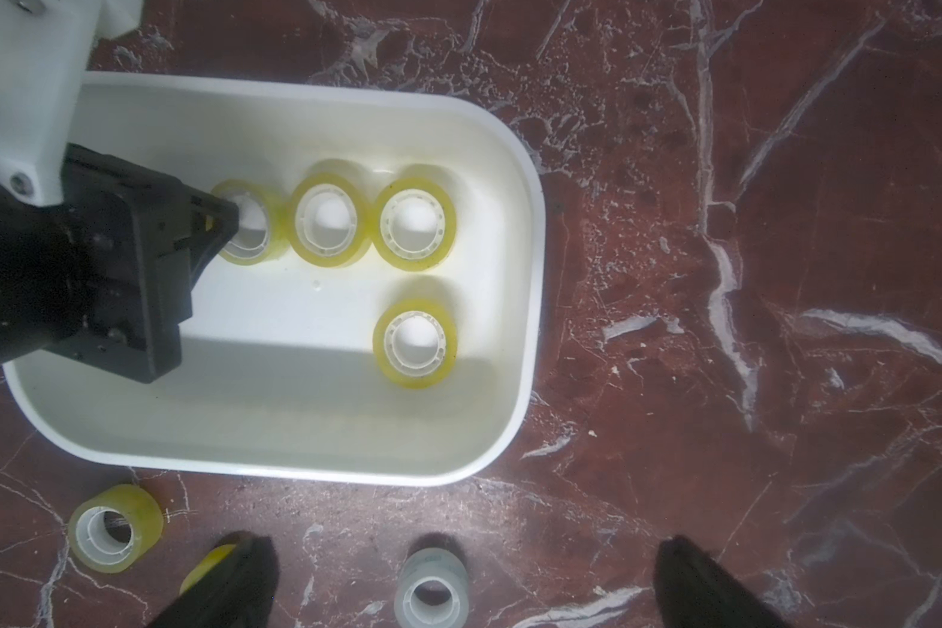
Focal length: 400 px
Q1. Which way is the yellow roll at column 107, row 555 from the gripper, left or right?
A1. Left

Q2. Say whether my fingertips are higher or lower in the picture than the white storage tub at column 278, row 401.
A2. Lower

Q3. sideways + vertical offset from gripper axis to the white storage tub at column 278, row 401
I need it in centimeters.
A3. Left by 11.4 centimeters; down by 6.0 centimeters

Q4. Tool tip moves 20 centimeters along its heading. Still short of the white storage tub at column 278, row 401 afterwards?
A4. No

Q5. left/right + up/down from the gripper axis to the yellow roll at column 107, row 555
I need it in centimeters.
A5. Left by 22.3 centimeters; down by 14.3 centimeters

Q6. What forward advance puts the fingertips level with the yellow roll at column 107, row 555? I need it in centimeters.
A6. About 10.1 centimeters

